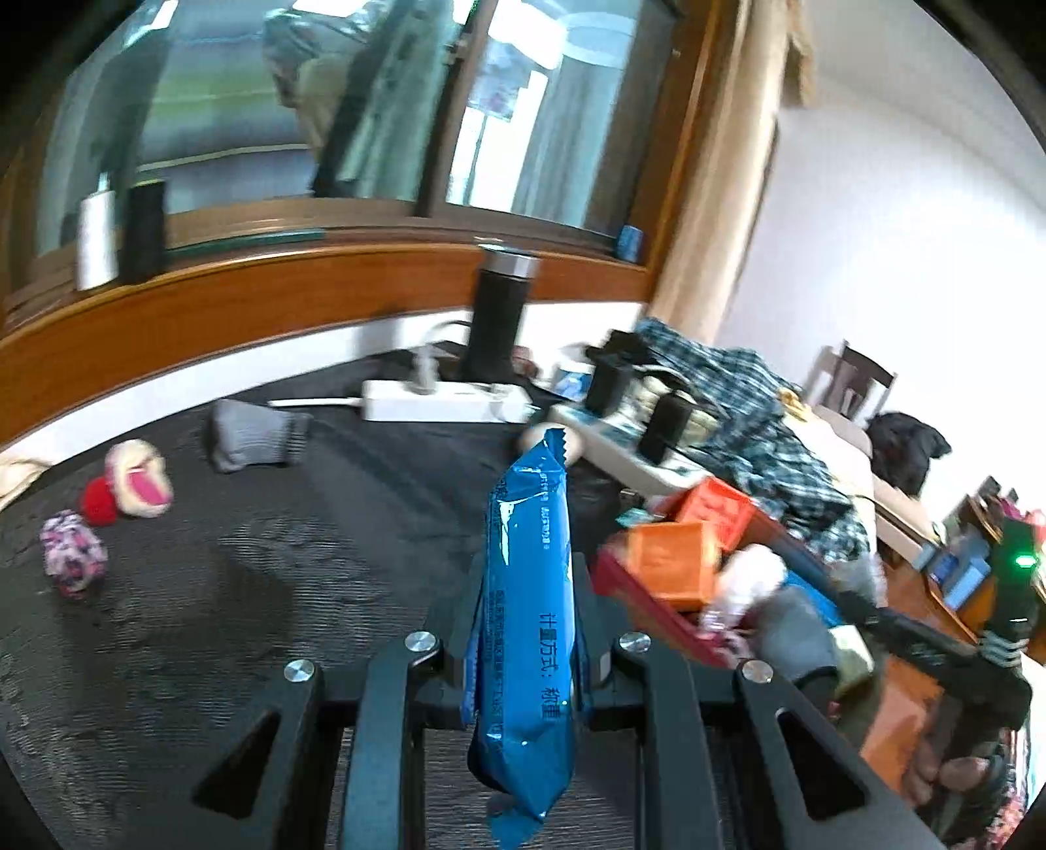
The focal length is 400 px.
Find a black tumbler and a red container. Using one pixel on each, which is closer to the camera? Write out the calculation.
Black tumbler: at (497, 321), depth ≈ 44.8 cm
Red container: at (644, 599), depth ≈ 23.3 cm
Comparison: 23.3 < 44.8
Answer: red container
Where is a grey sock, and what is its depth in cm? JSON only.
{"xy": [252, 435], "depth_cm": 28.4}
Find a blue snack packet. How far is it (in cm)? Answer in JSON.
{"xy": [527, 589], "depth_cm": 8.9}
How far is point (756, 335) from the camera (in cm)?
215.5
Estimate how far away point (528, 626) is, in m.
0.08
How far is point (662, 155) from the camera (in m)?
0.90
